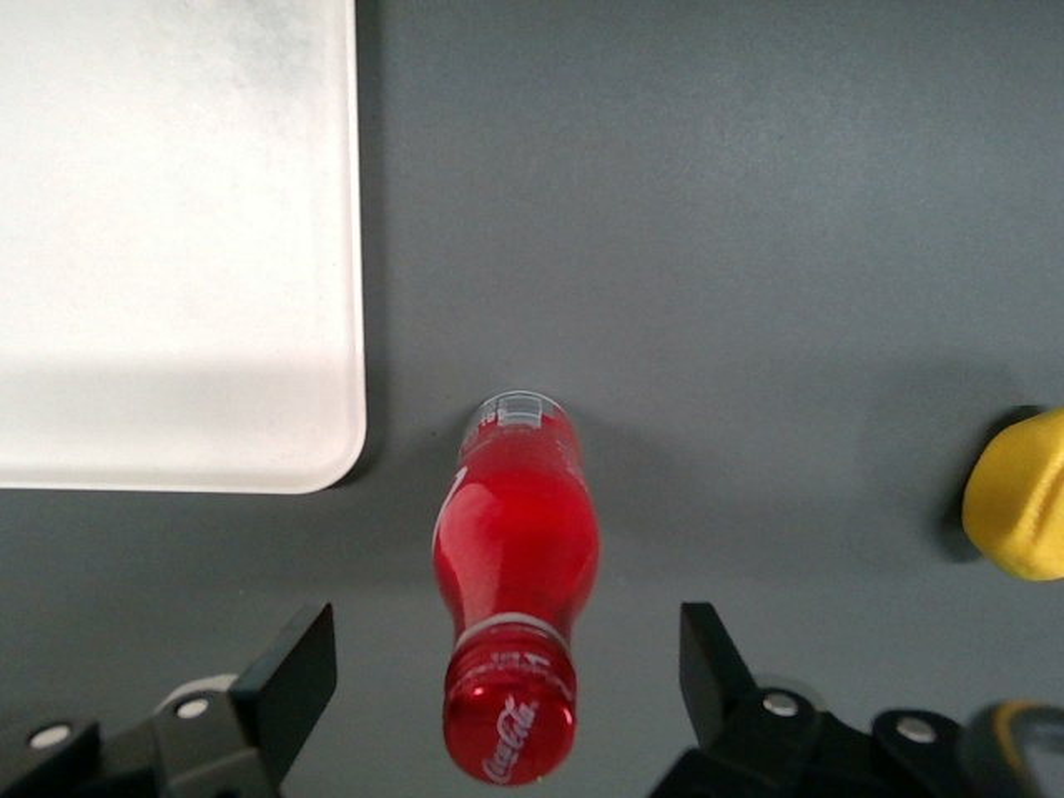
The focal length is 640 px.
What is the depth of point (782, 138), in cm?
27.2
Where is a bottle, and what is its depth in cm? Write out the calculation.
Position in the image: (516, 541)
Edge pixels: (441, 588), (591, 588)
Apparent span = 591 − 441 = 150 px
Real span ≈ 4.0 cm
Distance from the camera = focal length × real span ÷ apparent span = 640 × 4.0 ÷ 150 = 17.1 cm
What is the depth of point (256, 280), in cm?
27.3
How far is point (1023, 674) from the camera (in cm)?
34.7
